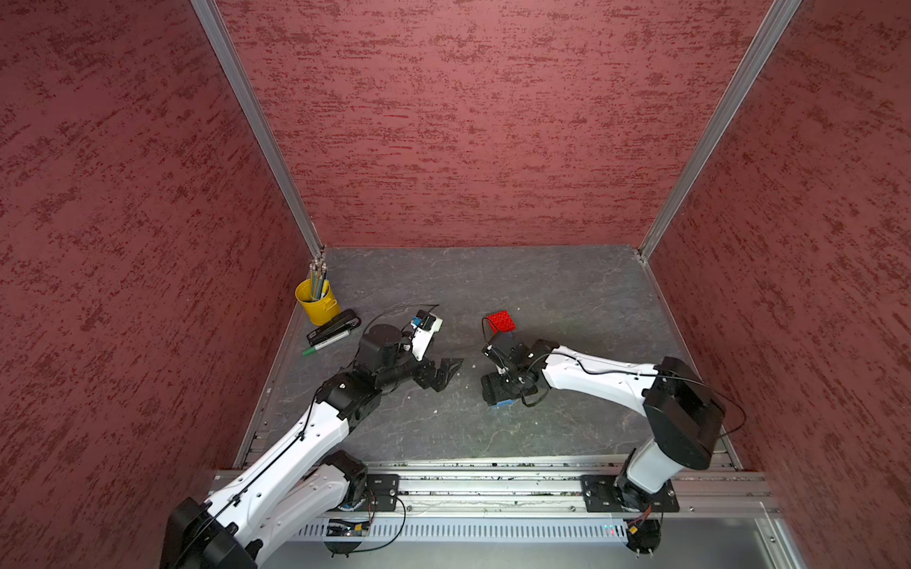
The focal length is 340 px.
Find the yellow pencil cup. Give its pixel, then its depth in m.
(320, 311), 0.982 m
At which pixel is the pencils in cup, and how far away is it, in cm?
(319, 281), 95.6 cm
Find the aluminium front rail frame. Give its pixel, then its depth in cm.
(568, 512), 75.2 cm
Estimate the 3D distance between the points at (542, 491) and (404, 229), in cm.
87.3
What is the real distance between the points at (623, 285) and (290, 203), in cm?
111.2
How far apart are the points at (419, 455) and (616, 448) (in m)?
0.468
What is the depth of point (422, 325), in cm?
65.4
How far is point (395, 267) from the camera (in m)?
1.188
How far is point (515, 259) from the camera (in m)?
1.214
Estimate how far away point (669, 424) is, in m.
0.443
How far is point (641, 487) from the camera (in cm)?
63.1
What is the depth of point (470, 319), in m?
1.052
